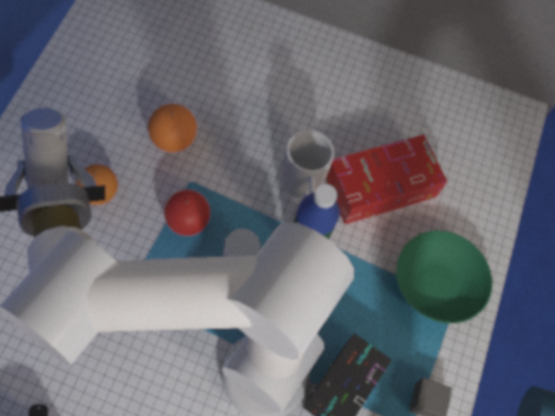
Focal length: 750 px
By my estimate, the block at pixel (430,399) is one hundred eleven centimetres from the camera.
Between the mug at pixel (310,158) and the box at pixel (347,384), the greater distance from the camera belongs to the mug.
For the spot at pixel (514,296) versus the spot at pixel (12,23), the deeper object is the spot at pixel (514,296).
The spot at pixel (327,247) and the spot at pixel (202,119) differ in depth, and the closer of them is the spot at pixel (327,247).
Relative to the spot at pixel (440,398), the spot at pixel (507,280) is further back by one hundred six centimetres.
The depth of the spot at pixel (90,354) is one hundred twelve centimetres.
